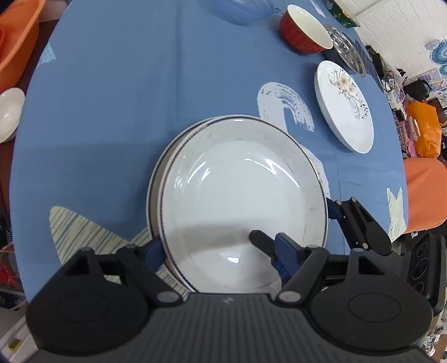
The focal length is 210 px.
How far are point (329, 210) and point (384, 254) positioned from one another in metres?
0.086

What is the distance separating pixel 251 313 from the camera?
0.171 feet

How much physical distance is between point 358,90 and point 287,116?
0.753ft

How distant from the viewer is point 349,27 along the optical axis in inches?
20.28

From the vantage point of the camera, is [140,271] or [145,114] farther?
[145,114]

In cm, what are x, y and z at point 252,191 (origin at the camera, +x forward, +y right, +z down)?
(18.6, 2.0, 0.5)

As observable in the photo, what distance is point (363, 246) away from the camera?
179 mm

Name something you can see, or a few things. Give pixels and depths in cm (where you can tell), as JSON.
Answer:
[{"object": "small white bowl", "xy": [9, 111]}, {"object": "floral plate", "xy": [344, 106], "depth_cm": 34.5}, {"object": "orange chair", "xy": [425, 195]}]

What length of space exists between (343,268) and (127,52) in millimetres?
274

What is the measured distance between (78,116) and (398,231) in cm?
70.8

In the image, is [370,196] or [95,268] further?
[370,196]

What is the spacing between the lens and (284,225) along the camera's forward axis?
0.615 ft

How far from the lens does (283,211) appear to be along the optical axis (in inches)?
7.55

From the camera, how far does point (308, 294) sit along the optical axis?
0.060 metres

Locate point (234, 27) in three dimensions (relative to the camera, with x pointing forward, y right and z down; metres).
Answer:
(0.255, 0.006, -0.245)

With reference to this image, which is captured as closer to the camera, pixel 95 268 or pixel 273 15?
pixel 95 268

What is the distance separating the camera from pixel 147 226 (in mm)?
174

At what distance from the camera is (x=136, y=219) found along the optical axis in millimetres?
171
